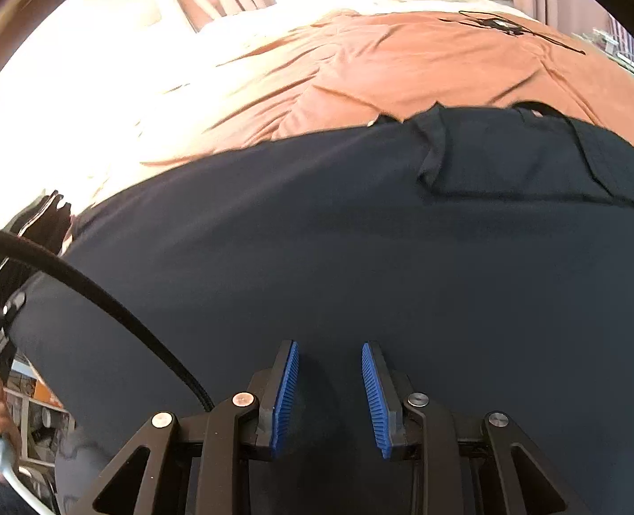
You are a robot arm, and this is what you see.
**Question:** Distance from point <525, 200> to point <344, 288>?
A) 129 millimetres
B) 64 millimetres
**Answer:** A) 129 millimetres

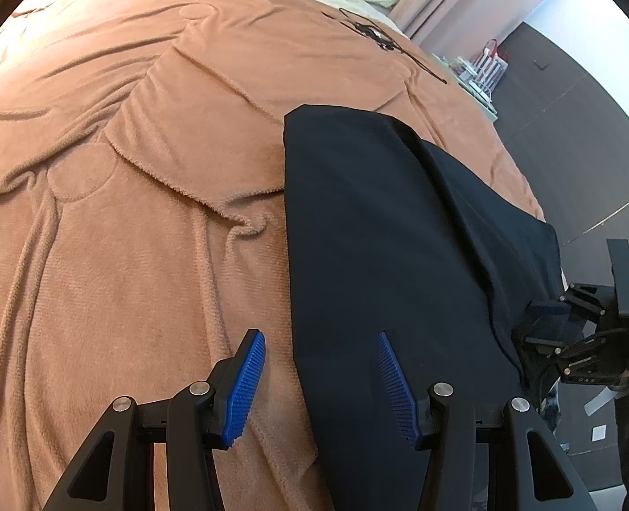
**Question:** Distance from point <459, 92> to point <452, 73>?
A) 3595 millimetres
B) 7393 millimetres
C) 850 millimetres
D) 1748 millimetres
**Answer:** C) 850 millimetres

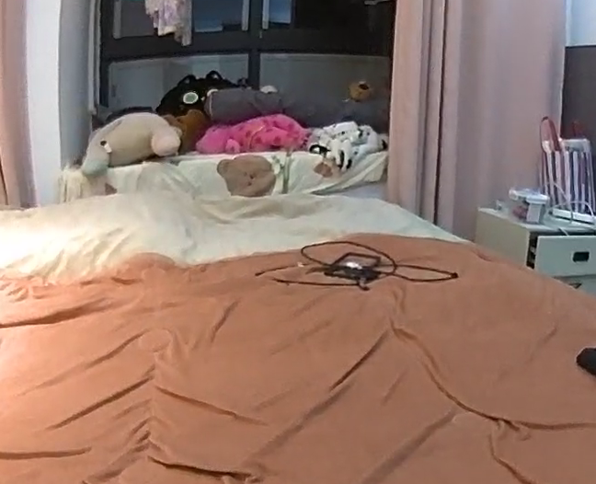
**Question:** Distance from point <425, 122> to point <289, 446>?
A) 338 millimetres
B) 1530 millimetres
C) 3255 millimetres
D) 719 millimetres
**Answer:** B) 1530 millimetres

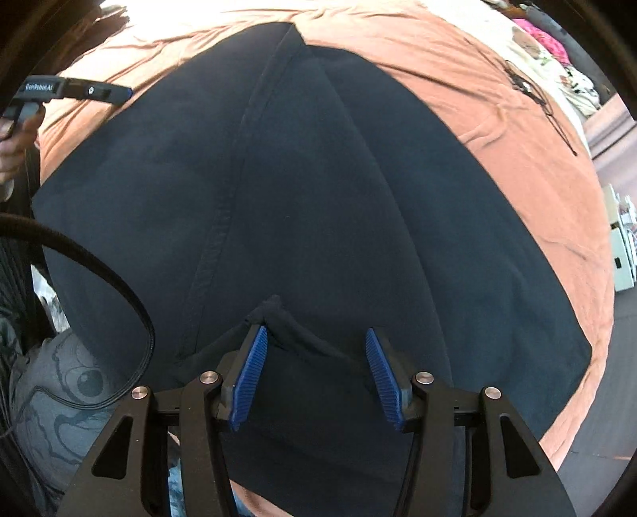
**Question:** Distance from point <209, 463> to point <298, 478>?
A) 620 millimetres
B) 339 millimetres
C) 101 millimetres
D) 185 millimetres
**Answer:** C) 101 millimetres

